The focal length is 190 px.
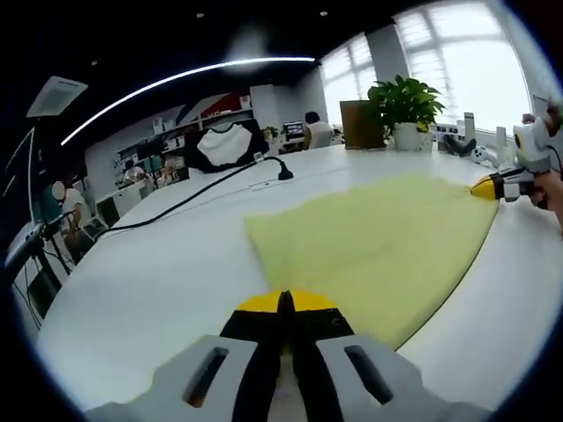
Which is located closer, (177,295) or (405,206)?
(177,295)

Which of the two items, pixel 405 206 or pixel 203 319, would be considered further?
pixel 405 206

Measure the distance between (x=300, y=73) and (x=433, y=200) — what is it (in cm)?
549.6

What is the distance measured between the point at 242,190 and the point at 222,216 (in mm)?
143

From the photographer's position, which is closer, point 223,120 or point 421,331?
point 421,331

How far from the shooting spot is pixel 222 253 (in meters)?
0.185

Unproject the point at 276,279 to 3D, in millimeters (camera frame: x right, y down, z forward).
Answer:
(-9, 55, 137)

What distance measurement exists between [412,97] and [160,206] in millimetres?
1019

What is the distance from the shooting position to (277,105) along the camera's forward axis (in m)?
4.753

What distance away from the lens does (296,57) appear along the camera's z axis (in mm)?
2867

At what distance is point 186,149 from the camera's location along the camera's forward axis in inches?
35.01

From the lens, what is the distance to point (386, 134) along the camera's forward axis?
31.49 inches

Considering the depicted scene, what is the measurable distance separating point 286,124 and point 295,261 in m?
3.392

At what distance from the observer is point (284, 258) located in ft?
0.525

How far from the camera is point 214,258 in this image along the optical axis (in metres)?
0.178

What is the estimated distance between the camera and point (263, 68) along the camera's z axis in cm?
368.8

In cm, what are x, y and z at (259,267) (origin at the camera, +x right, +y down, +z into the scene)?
(-2.5, 5.2, 15.6)

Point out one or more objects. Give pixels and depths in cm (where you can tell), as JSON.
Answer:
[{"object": "potted plant", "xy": [406, 110], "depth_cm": 60.8}, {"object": "black cable", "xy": [189, 198]}, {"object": "smooth white tabletop", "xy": [158, 272], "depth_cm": 15.9}]
